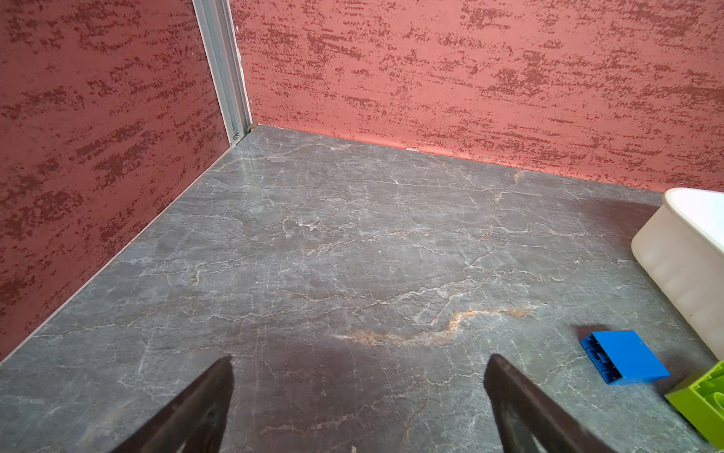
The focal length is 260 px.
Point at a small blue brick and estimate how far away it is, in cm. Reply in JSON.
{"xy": [624, 361], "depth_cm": 18.7}
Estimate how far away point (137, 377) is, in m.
0.168
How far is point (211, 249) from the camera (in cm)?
24.6
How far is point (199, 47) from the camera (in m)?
0.360
